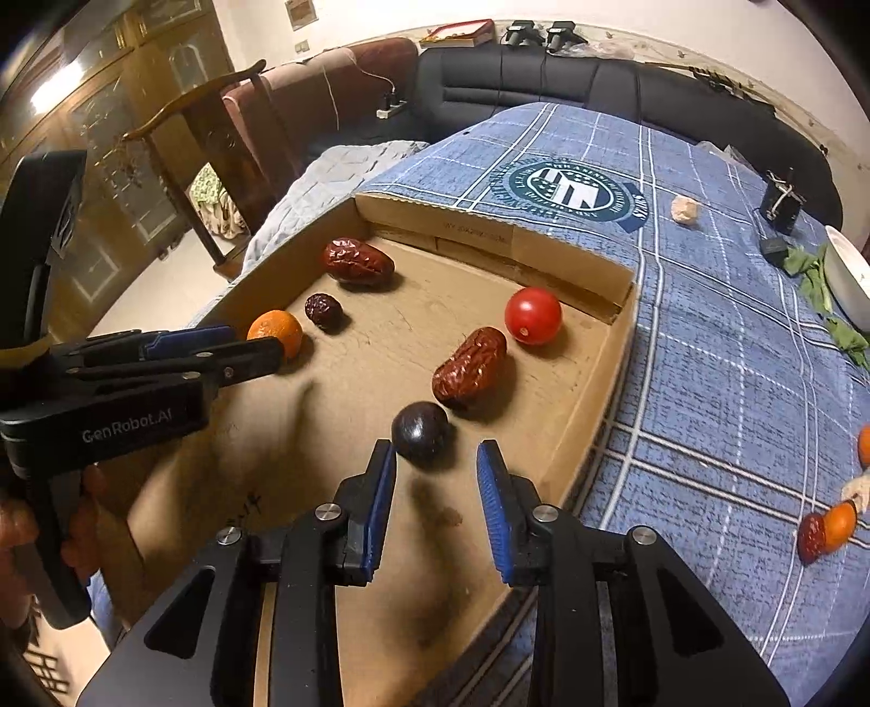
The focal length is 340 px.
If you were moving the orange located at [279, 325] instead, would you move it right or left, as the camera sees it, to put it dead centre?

Right.

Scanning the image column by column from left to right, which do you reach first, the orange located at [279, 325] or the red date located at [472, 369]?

The orange.

